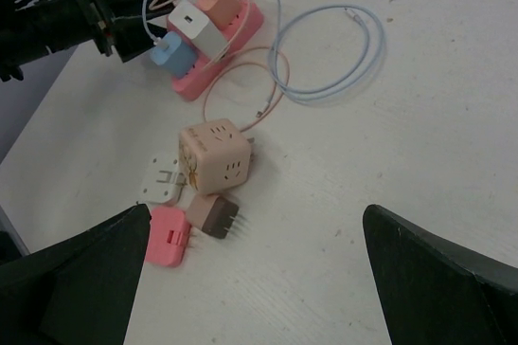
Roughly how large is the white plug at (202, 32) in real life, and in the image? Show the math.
True size ≈ 7.2 cm
Opposite edges: (175, 7), (222, 51)
Apparent size = √((222 - 175)² + (51 - 7)²) = 64 px
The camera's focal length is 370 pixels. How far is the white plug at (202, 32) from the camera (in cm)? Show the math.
Depth = focal length × true size / apparent size = 370 × 7.2 / 64 = 41.6 cm
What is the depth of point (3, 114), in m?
0.70
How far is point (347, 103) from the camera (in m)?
0.38
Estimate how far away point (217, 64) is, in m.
0.48
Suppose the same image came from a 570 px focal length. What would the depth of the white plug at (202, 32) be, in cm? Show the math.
Depth = focal length × true size / apparent size = 570 × 7.2 / 64 = 64.1 cm
